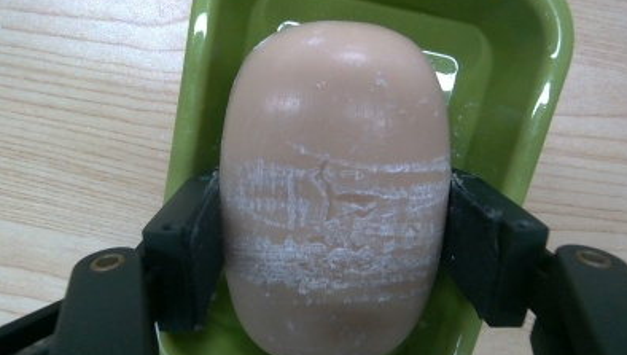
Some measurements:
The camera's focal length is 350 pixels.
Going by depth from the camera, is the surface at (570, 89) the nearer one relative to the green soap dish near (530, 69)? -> No.
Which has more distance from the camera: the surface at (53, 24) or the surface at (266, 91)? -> The surface at (53, 24).
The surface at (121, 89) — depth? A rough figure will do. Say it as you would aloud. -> Twelve centimetres.
